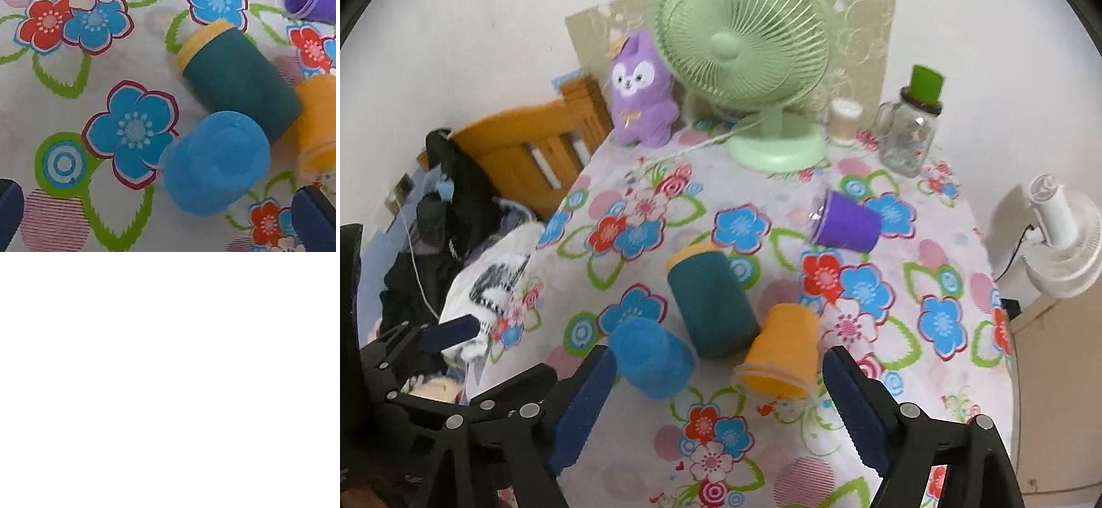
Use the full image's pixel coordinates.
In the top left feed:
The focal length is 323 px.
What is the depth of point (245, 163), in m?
0.192
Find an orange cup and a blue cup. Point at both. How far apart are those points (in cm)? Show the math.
Orange cup: pixel (331, 125), depth ≈ 23.3 cm
Blue cup: pixel (213, 162), depth ≈ 19.0 cm
Gap in the image plane ≈ 10.9 cm
Depth gap = 23.3 - 19.0 = 4.3 cm
Distance = √(gap in the image plane² + depth gap²) = √(10.9² + 4.3²) = 11.7 cm
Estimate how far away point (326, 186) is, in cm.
27.1
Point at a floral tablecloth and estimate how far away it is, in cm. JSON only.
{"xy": [58, 248], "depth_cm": 22.4}
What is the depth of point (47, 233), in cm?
22.8
